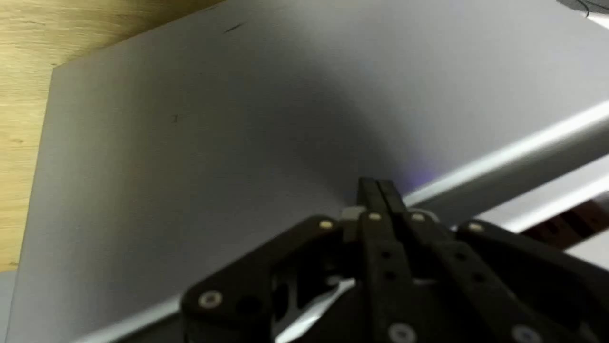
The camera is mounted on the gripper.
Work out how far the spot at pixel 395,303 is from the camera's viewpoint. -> around 3 in
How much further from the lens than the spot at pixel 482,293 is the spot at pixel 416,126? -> around 4 in
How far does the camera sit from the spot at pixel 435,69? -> around 9 in
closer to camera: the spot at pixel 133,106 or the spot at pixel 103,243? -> the spot at pixel 103,243
